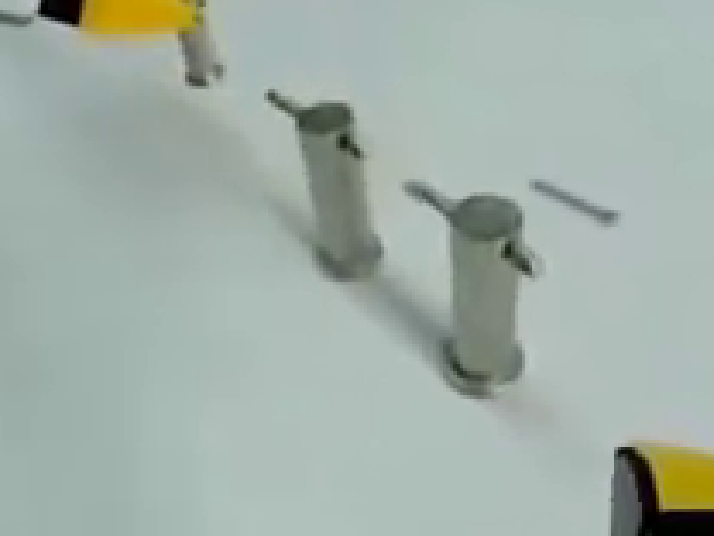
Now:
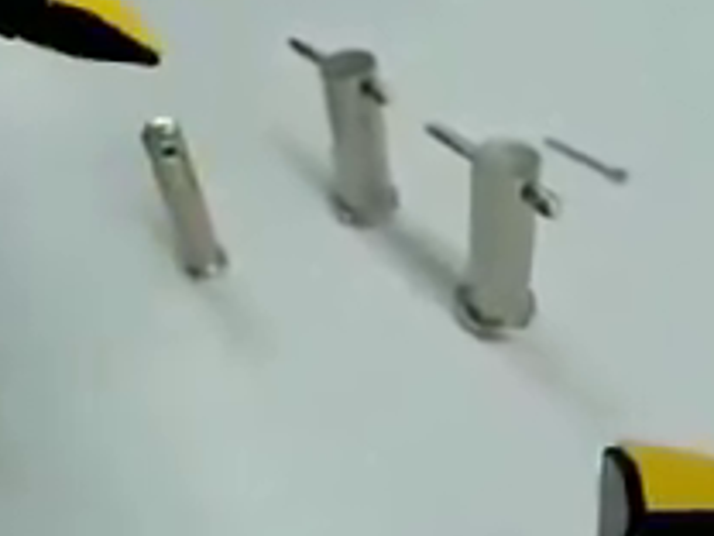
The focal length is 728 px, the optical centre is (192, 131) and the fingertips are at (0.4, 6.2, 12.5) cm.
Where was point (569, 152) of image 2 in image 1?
[557, 195]
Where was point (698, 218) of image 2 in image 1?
[690, 256]
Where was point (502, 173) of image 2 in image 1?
[483, 232]
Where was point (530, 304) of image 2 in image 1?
[517, 358]
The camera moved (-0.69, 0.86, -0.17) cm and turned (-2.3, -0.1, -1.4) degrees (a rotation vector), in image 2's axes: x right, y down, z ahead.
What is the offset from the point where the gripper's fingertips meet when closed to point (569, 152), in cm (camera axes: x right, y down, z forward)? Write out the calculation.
Same point in image 1: (557, 195)
Lens distortion: too large to triangulate
Estimated depth ≈ 26.3 cm
Right of the camera ≈ 15.0 cm
Down from the camera ≈ 0.8 cm
From the fingertips = (right, down, depth) - fingertips = (15.0, 0.8, 26.3) - (0.4, 6.2, 12.5) = (14.6, -5.4, 13.8) cm
Is that point where the fingertips would close? no
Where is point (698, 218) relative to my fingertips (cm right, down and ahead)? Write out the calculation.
Same point in image 1: (690, 256)
Lens distortion: too large to triangulate
Estimated depth ≈ 21.8 cm
Right of the camera ≈ 18.5 cm
Down from the camera ≈ 3.2 cm
From the fingertips = (right, down, depth) - fingertips = (18.5, 3.2, 21.8) - (0.4, 6.2, 12.5) = (18.1, -3.0, 9.3) cm
Is that point where the fingertips would close? no
